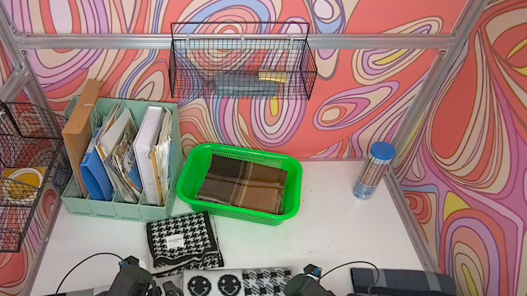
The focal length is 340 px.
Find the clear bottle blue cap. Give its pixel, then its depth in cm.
(382, 153), 98.1 cm
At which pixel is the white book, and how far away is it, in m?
(153, 141), 0.906 m
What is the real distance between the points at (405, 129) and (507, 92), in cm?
37.4
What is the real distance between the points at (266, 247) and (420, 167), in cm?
57.8
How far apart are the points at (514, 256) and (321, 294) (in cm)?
47.4
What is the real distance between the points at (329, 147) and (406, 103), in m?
0.28
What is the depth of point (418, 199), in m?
1.10
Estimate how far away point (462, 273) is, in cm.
90.7
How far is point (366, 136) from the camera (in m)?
1.20
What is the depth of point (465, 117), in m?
0.87
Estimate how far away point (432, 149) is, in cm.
103.1
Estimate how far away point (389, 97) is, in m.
1.08
